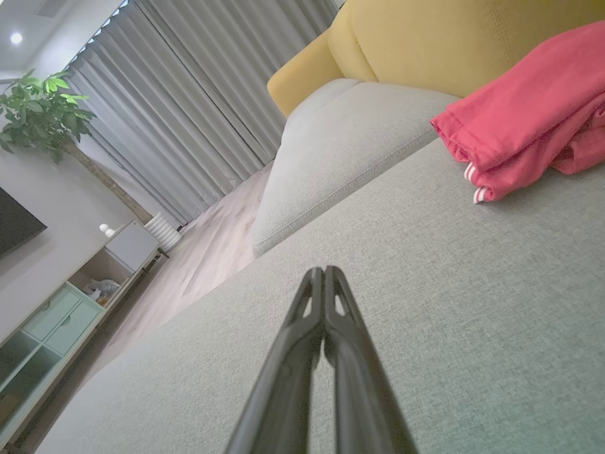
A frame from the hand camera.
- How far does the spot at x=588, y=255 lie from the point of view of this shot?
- Depth: 15.9 centimetres.
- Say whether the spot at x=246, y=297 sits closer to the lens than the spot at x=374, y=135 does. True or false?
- True
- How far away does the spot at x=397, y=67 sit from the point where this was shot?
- Depth: 101.5 centimetres.
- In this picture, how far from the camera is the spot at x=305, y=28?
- The depth is 318.8 centimetres.
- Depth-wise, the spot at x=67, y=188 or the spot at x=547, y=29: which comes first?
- The closer one is the spot at x=547, y=29.
